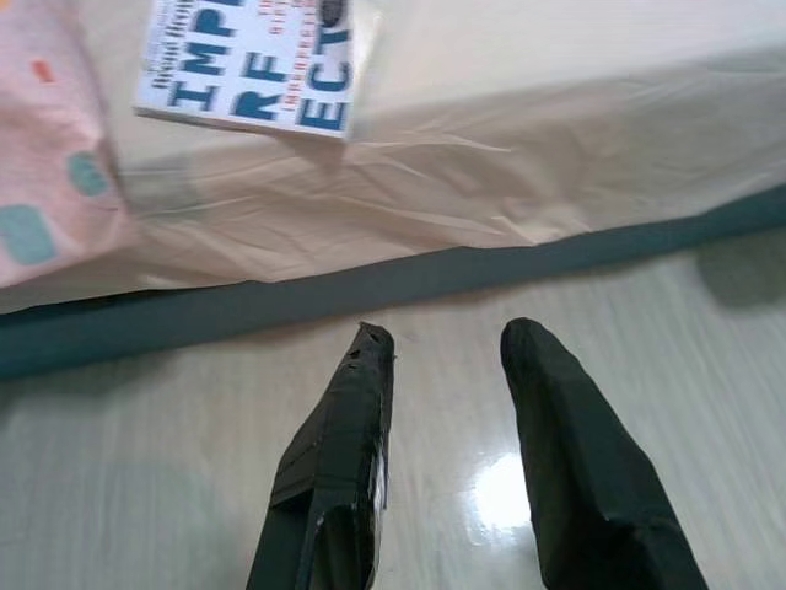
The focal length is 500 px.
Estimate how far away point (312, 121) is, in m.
0.436
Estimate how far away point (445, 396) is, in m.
0.760
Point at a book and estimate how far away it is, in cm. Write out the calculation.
Location: (252, 63)
Edges: (144, 52), (360, 70)
Size in pixels = √((360 - 144)² + (70 - 52)²) = 217 px
Actual size ≈ 21.2 cm
Distance from the camera = focal length · actual size / size in pixels = 500 · 21.2 / 217 = 48.8 cm
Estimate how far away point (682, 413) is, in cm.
72.8
